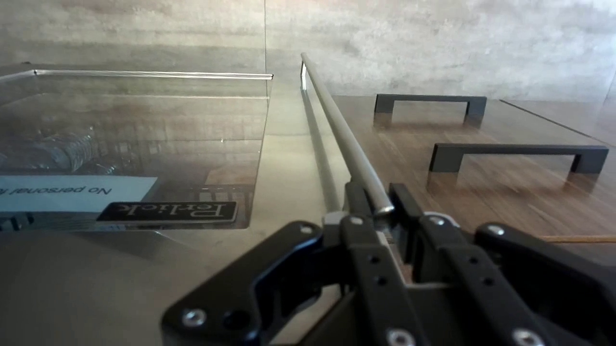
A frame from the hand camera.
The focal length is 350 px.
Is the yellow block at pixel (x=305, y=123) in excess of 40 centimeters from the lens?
can't see any yellow block
